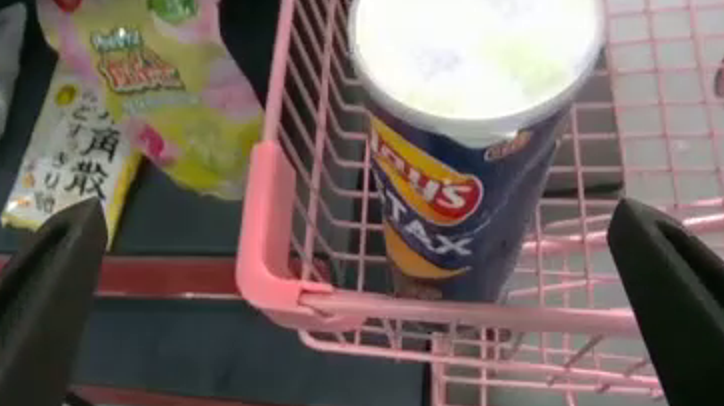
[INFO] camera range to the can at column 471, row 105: 0.175 meters
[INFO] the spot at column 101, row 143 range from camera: 0.584 meters
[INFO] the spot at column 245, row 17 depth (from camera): 0.643 meters
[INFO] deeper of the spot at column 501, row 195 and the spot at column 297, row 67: the spot at column 297, row 67
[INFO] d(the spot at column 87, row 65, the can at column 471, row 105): 0.387 meters
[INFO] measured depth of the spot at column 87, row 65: 0.476 meters
